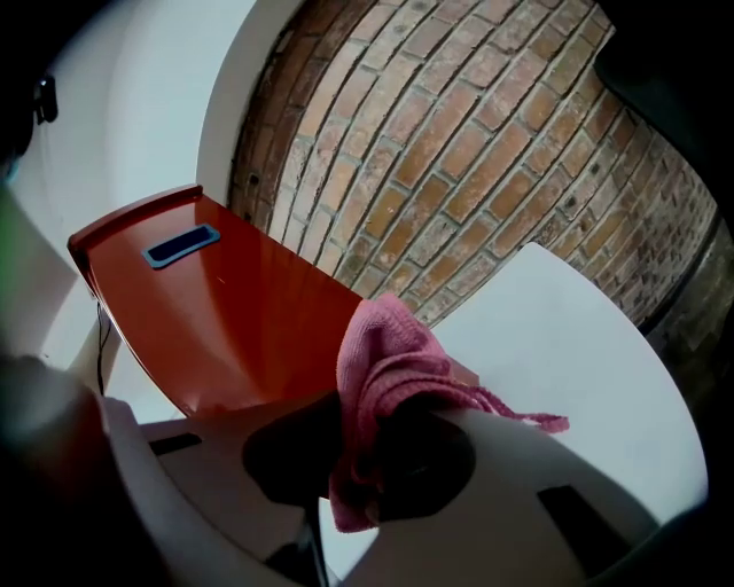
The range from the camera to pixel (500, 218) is 272 mm.
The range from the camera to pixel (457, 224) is 308 mm.
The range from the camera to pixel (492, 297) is 330 mm.
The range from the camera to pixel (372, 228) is 366 mm.
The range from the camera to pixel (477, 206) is 277 mm.
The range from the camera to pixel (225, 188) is 349 mm.
